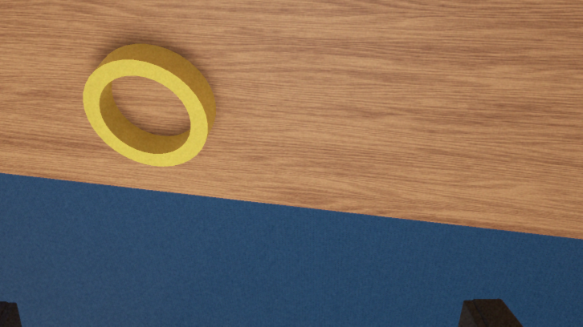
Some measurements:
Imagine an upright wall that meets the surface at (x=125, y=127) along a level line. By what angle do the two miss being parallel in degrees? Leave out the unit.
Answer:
0
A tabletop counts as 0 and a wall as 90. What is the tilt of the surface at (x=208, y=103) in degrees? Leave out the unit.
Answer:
90
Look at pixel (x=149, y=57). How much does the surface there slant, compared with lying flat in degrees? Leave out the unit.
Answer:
90
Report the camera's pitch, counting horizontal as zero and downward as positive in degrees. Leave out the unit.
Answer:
48
